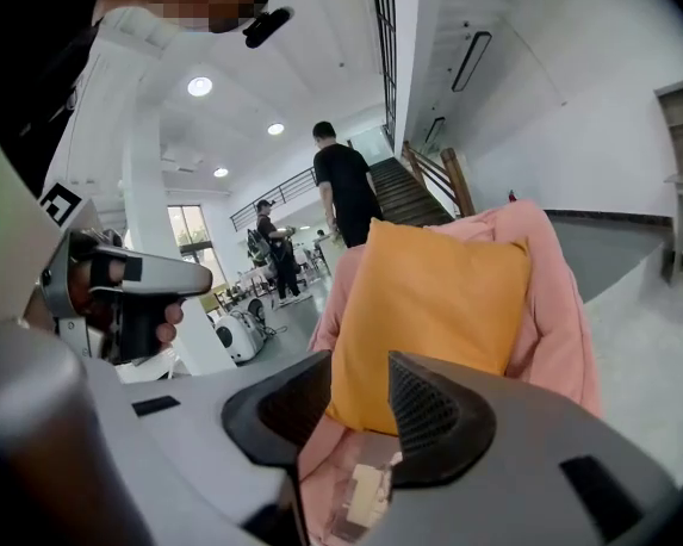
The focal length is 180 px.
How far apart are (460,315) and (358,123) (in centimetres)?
837.9

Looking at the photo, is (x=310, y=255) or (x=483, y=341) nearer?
(x=483, y=341)

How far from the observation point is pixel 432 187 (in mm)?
3582

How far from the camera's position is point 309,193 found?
253.78 inches

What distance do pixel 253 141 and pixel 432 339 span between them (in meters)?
7.942

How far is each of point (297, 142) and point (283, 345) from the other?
300.29 inches

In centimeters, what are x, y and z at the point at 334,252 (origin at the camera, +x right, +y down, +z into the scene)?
(-9.7, -27.7, 236.4)

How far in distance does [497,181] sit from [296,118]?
21.335 feet

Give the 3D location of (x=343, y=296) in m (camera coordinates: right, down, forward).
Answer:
(0.007, 0.073, 0.555)

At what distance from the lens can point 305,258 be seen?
5.311m

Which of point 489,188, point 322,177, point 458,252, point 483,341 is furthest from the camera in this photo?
point 489,188

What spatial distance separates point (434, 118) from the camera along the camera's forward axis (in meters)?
2.876

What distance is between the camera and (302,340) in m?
1.428

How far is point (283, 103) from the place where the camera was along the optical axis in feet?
13.754

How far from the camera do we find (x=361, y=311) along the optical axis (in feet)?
1.161

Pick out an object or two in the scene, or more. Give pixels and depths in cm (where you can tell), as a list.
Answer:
- book [365,491]
- cushion [433,318]: 28.1 cm

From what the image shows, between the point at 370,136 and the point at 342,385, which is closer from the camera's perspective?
the point at 342,385

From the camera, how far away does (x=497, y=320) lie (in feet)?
0.769
